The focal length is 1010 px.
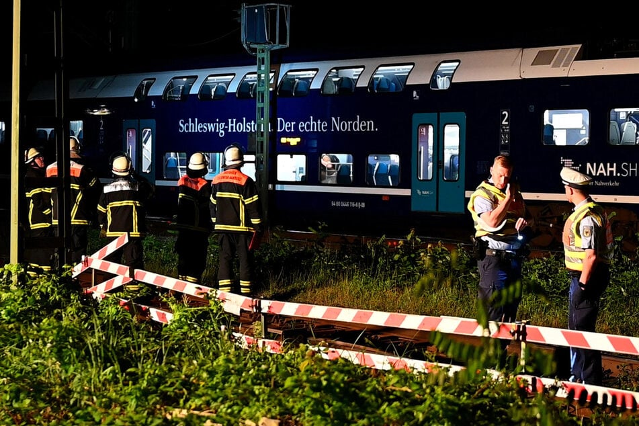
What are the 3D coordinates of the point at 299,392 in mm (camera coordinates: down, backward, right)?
(939, -5285, -105)

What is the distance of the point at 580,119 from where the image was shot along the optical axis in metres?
17.8

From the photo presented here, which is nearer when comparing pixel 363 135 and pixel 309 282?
pixel 309 282

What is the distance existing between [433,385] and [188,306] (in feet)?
10.6

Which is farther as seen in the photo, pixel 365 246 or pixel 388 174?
pixel 388 174

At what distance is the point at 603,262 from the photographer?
26.6ft

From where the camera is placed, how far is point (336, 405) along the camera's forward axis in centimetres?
498

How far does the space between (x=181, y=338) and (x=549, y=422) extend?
4.22 m

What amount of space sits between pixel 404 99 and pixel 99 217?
895 cm

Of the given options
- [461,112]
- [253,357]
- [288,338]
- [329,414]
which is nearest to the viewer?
[329,414]

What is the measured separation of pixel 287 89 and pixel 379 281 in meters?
9.44

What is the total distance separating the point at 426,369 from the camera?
23.2 ft

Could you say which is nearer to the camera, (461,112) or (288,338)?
(288,338)

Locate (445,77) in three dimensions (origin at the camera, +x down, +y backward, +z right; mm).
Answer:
(-2613, -19516, 2438)

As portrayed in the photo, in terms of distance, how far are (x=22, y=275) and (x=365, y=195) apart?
484 inches

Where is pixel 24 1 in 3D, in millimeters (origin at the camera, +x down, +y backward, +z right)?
(-2001, -9547, -2785)

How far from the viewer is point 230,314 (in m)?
8.41

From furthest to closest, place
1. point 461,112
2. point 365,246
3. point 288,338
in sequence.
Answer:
point 461,112
point 365,246
point 288,338

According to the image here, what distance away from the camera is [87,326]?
7.46m

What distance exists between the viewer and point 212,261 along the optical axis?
629 inches

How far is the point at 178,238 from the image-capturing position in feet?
42.8

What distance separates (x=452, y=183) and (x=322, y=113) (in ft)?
11.9

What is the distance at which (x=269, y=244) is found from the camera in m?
16.1
